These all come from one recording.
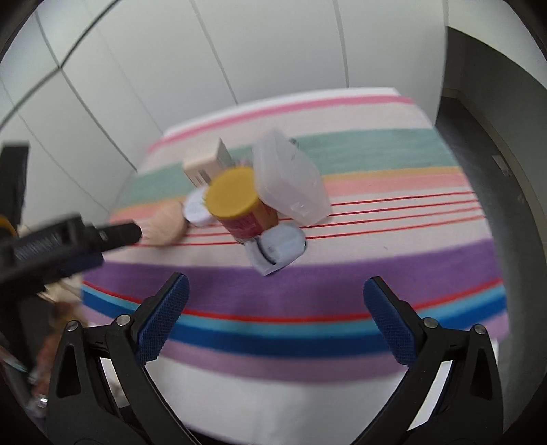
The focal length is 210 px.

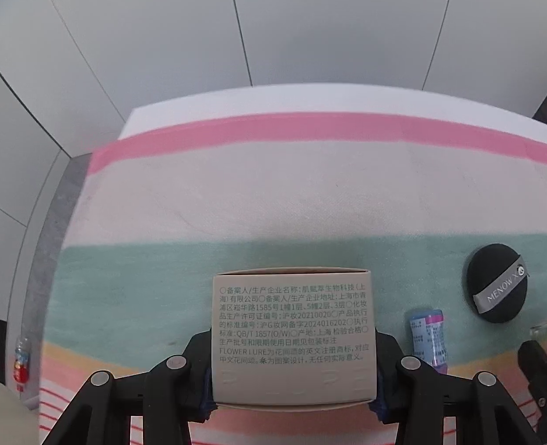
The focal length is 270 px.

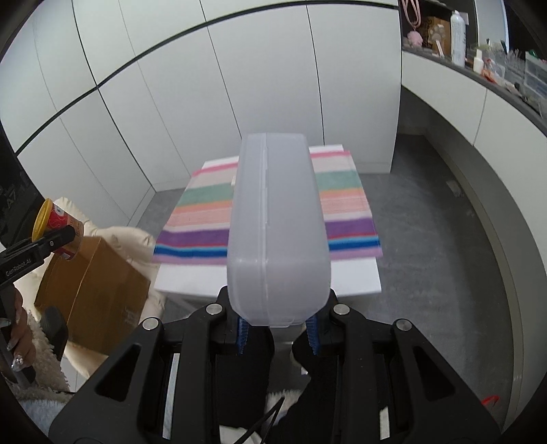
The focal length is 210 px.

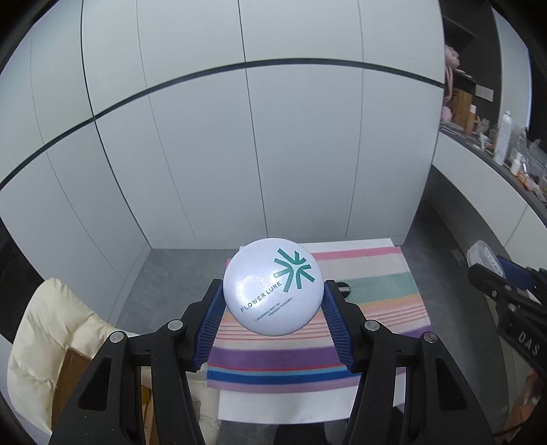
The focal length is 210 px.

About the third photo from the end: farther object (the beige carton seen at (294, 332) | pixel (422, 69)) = pixel (422, 69)
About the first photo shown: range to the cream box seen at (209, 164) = 24.3 cm
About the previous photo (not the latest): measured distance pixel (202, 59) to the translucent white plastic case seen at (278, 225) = 112.1 cm
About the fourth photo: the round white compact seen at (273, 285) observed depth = 10.8 cm
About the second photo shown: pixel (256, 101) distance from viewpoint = 22.4 cm
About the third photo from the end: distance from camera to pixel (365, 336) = 7.2 cm
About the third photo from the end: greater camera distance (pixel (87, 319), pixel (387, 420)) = pixel (87, 319)
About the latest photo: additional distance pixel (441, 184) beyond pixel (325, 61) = 74.5 cm
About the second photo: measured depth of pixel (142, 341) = 14.4 cm
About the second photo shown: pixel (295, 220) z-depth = 16.8 cm
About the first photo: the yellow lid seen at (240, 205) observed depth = 16.6 cm
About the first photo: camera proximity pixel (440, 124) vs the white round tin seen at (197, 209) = the white round tin seen at (197, 209)
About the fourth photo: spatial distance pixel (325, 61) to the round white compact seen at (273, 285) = 87.0 cm
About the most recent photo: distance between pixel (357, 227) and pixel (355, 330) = 117.0 cm
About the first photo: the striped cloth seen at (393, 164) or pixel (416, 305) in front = pixel (416, 305)
